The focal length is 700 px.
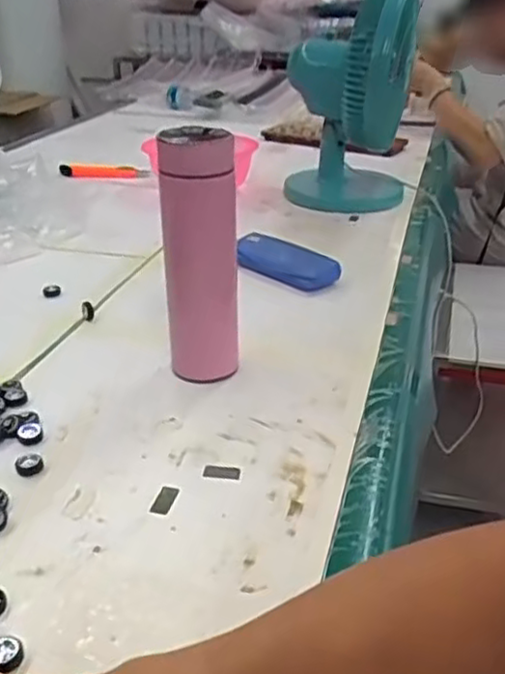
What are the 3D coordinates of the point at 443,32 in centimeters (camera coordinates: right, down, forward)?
(50.1, -79.7, 183.9)

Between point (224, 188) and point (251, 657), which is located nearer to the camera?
point (251, 657)

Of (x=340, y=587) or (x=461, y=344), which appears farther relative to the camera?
(x=461, y=344)

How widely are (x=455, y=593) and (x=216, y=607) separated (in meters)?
0.17

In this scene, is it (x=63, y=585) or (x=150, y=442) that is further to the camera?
(x=150, y=442)

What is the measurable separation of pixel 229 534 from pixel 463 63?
2.02 metres

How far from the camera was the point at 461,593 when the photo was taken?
0.31 meters

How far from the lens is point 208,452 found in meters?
0.56

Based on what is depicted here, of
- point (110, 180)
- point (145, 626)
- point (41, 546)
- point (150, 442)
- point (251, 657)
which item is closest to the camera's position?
point (251, 657)

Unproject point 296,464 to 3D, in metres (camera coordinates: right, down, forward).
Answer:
(0.035, 0.100, 0.542)

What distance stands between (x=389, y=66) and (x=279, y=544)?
0.78m

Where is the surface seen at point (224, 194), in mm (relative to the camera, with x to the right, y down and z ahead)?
(-23, -116, 575)

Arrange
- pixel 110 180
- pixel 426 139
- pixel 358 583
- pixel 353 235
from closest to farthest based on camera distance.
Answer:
pixel 358 583 → pixel 353 235 → pixel 110 180 → pixel 426 139

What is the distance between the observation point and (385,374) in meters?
0.66

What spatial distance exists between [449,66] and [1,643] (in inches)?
82.88

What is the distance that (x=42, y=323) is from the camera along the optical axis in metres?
0.76

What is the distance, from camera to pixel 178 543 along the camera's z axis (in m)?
0.47

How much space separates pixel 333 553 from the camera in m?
0.46

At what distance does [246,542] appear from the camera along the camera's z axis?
469 millimetres

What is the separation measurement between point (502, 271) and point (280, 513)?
139.4cm

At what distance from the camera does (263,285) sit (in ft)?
2.78

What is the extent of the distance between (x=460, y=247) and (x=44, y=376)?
1.34 metres

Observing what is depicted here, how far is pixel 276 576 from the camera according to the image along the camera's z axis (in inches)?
17.26
